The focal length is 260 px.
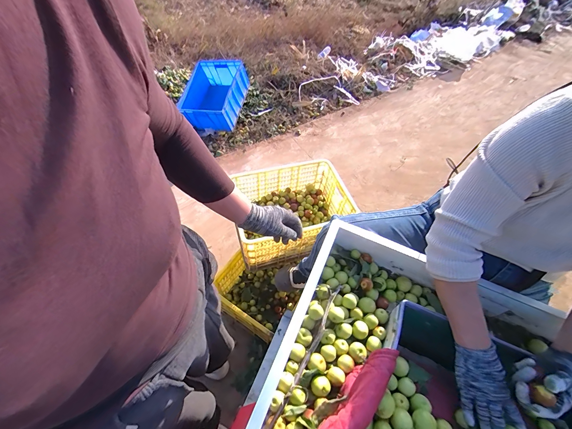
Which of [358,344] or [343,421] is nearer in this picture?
[343,421]

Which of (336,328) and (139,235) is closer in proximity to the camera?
(139,235)

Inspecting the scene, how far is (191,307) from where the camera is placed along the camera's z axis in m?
0.387

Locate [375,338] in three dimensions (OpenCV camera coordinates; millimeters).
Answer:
(198, 274, 582)

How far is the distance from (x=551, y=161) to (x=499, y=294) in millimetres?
320

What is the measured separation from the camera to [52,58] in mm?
158

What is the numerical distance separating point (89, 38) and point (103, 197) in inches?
4.24

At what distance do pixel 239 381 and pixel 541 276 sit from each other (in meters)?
1.096

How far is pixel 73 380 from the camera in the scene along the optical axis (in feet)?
0.597

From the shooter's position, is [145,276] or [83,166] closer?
[83,166]

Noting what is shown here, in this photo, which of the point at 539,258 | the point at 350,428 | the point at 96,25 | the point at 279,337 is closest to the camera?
the point at 96,25

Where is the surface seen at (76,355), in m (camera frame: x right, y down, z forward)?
(-0.144, 0.096, 0.181)

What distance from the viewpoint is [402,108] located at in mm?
2465

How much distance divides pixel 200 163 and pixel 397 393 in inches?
22.38

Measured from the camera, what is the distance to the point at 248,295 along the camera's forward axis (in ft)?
4.207

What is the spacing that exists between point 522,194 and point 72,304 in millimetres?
632

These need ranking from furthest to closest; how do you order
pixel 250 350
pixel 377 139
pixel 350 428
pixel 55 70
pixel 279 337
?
pixel 377 139
pixel 250 350
pixel 279 337
pixel 350 428
pixel 55 70

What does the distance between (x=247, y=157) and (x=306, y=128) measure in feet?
2.014

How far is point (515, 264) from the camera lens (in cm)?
60.3

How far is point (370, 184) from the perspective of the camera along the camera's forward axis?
1.881 meters

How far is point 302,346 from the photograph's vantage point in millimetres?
547

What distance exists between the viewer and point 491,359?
1.607 ft

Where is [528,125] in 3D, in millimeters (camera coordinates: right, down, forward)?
(397, -145, 431)
